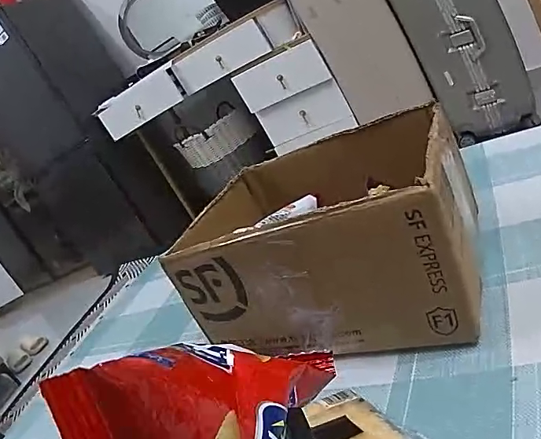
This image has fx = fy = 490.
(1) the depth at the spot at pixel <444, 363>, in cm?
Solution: Around 26.5 cm.
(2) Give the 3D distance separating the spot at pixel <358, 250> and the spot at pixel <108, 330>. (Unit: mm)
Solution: Around 413 mm.
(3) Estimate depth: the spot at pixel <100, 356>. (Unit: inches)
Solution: Around 20.0 in.
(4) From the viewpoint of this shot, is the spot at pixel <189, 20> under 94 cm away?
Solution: No.
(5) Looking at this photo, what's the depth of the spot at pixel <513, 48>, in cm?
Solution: Around 143.4 cm.
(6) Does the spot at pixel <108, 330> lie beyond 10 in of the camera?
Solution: Yes.
